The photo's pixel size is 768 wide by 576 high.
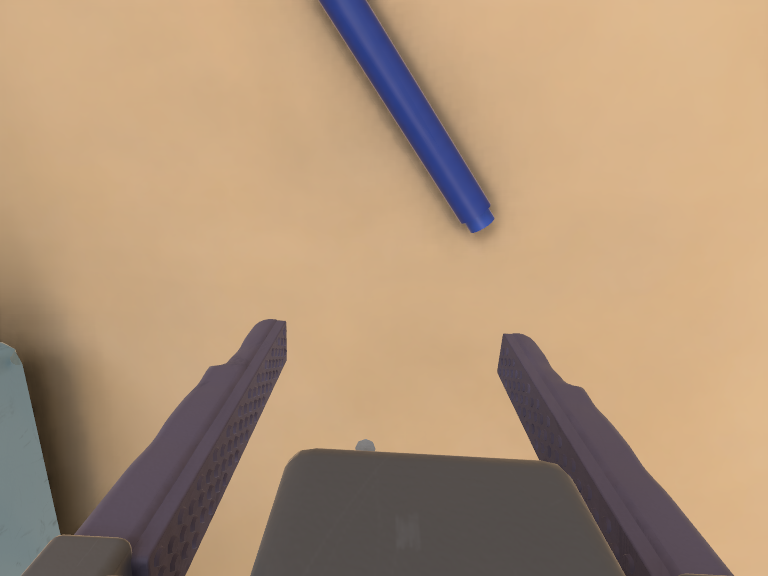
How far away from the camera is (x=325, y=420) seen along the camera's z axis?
309 mm

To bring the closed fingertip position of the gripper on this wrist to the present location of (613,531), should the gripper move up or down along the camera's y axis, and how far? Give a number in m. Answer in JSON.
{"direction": "down", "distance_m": 0.024}

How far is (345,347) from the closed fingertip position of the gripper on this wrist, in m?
0.128

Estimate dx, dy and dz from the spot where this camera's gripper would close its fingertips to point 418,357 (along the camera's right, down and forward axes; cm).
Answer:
(1.9, 2.4, 12.5)

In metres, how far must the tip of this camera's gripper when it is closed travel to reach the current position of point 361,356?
0.129

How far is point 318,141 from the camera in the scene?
25.0cm

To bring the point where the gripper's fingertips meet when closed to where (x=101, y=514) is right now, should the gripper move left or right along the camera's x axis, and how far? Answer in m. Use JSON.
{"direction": "left", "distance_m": 0.053}

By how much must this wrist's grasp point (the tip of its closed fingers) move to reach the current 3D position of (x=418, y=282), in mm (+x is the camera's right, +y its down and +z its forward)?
(18, -26, 109)

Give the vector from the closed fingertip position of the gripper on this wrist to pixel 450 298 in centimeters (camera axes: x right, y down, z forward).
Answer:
(3.9, -1.6, 11.2)

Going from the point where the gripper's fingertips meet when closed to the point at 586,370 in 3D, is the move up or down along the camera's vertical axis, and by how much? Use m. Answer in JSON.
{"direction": "down", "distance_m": 0.033}

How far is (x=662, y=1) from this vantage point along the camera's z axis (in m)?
0.227

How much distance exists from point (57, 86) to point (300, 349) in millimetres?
204

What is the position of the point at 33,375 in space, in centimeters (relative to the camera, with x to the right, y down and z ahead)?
(-24.1, 6.0, 30.0)

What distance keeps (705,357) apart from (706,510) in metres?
0.131

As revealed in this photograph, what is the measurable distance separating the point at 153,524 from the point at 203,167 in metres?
0.222

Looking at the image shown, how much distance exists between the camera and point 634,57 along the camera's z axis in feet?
0.771

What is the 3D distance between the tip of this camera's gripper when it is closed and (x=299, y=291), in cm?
12.7

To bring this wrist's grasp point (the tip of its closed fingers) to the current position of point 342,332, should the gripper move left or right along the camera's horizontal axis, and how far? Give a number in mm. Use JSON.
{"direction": "left", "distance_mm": 31}

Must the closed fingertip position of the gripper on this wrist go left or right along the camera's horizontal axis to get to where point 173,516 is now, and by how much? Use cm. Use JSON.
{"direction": "left", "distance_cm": 4.1}

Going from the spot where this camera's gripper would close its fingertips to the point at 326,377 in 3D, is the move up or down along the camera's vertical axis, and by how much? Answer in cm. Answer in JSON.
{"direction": "down", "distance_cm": 3.9}
